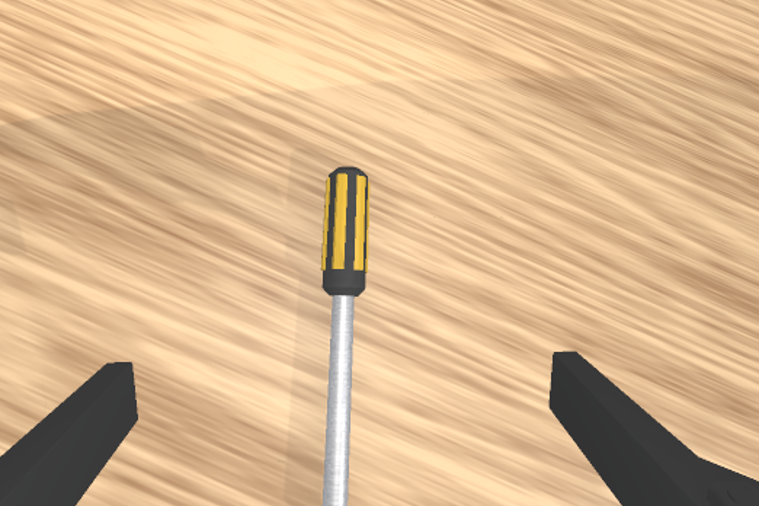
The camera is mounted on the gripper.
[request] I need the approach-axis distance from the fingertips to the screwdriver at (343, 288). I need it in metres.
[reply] 0.054 m.
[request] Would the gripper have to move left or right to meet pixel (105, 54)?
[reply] Left.
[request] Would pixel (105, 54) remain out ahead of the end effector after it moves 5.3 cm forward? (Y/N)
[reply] Y.
